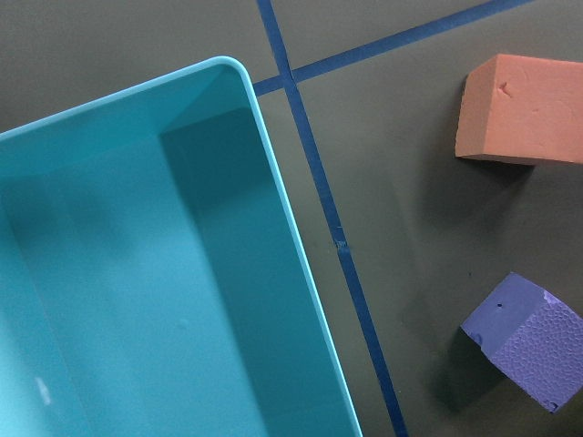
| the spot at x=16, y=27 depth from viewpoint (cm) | 32.8 |
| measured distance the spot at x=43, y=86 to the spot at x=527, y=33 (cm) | 37.2 |
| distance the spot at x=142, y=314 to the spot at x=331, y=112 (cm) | 22.4 |
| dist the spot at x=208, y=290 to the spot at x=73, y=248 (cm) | 11.6 |
